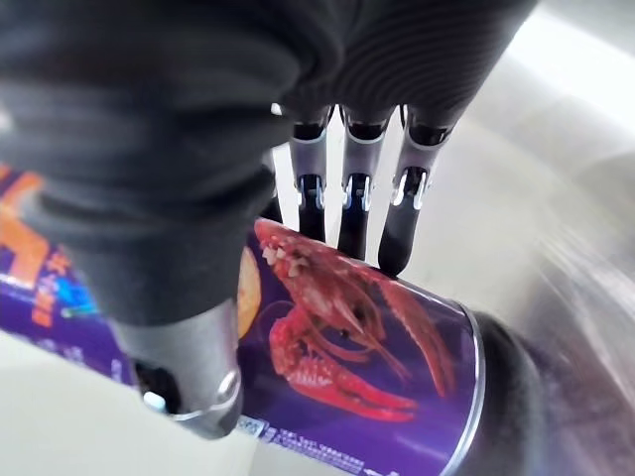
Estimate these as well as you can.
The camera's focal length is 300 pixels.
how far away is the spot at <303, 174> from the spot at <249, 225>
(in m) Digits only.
0.085
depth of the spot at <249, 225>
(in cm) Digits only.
6.4
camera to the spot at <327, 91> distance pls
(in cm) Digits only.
7.8
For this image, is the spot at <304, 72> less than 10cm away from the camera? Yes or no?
Yes
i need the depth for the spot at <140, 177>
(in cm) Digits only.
4.7
